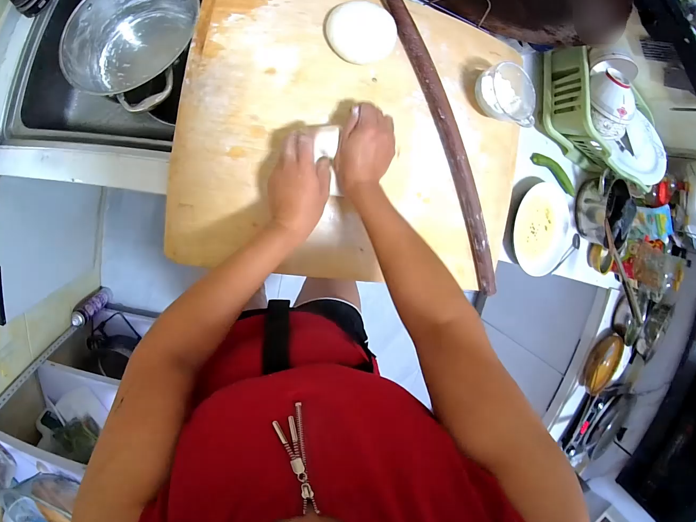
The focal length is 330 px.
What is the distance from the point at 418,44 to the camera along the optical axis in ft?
1.44

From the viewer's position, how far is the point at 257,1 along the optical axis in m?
0.38

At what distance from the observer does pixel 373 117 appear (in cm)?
41.1

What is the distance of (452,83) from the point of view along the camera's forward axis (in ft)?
1.63

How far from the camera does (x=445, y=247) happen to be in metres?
0.58

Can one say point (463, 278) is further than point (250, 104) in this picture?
Yes

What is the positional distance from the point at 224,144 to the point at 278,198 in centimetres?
13.5

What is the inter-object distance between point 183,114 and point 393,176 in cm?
34.6

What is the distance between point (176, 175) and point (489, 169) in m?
0.54

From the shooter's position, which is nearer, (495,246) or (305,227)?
(305,227)

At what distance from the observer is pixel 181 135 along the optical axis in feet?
1.36

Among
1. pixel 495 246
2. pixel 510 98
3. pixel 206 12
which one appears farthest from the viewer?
pixel 495 246

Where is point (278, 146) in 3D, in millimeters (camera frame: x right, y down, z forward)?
(-102, -173, 461)

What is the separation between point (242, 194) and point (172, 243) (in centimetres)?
13.7

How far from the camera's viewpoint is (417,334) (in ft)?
1.21

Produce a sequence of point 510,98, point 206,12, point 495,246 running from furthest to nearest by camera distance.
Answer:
point 495,246 > point 510,98 > point 206,12

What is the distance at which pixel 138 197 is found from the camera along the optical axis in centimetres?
105.6

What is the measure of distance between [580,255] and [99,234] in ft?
5.39

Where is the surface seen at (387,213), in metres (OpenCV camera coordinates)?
(0.050, -0.059, 0.405)

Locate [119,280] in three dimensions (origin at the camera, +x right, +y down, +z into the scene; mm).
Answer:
(-941, 83, 1114)

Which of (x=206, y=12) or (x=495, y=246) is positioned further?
(x=495, y=246)

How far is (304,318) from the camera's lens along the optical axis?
45.1 cm

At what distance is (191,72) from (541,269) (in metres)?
0.81
